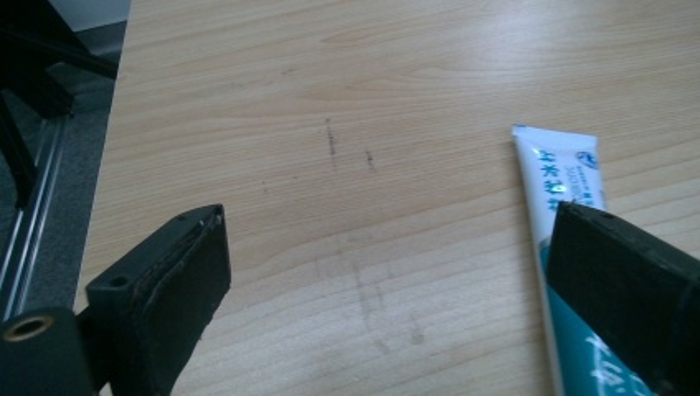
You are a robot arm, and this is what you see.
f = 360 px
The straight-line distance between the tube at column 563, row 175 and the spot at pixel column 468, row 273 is 6.8 cm.
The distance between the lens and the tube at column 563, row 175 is 17.6 cm.
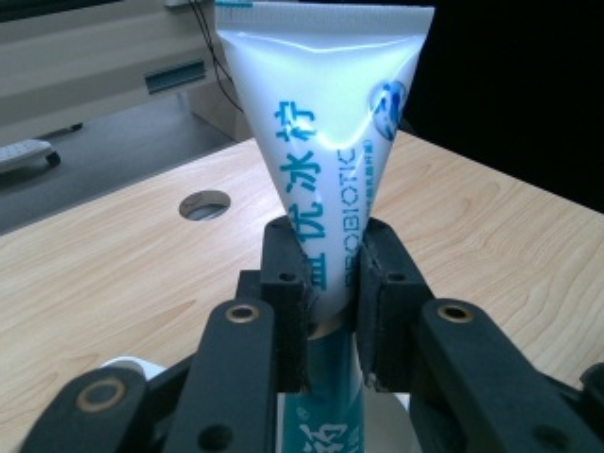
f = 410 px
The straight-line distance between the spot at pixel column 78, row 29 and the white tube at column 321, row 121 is 133.1 cm.
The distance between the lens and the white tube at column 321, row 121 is 8.1 cm.
